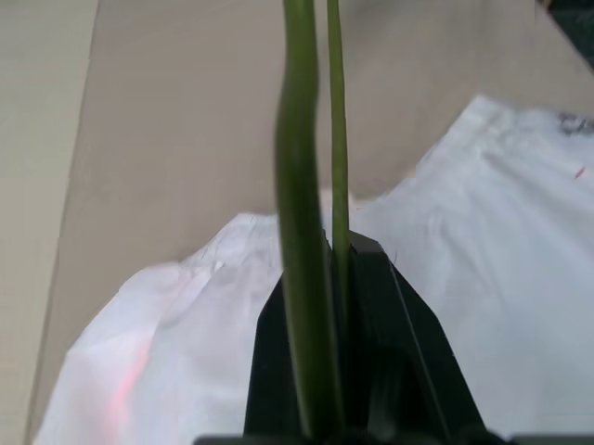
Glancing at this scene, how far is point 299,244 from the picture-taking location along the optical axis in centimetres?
7.9

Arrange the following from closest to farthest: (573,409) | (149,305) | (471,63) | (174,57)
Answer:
(573,409) < (149,305) < (471,63) < (174,57)

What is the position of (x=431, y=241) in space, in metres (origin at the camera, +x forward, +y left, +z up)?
(0.193, -0.072, -0.009)

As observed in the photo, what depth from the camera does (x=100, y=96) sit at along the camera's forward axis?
0.338 metres

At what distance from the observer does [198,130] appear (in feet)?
0.945

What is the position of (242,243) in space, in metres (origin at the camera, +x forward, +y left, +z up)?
(0.197, 0.028, -0.010)

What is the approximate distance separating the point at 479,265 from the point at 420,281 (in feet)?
0.105

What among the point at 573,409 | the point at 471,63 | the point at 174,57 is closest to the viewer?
the point at 573,409

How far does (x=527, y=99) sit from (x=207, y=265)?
222 mm

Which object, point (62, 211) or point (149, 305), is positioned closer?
point (149, 305)

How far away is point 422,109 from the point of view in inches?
9.64

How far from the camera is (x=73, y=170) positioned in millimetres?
303

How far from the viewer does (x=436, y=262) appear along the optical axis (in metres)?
0.189

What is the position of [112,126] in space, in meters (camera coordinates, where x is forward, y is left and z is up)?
(0.316, 0.157, 0.085)

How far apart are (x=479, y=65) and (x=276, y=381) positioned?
267mm

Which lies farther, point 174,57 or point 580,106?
point 174,57

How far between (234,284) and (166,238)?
0.085 meters

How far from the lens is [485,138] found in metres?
0.216

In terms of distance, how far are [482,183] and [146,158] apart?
0.786ft

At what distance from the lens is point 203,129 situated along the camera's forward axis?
28.7 cm

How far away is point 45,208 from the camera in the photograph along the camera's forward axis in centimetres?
29.1

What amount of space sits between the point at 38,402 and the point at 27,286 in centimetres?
8.3

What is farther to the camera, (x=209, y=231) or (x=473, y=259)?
(x=209, y=231)
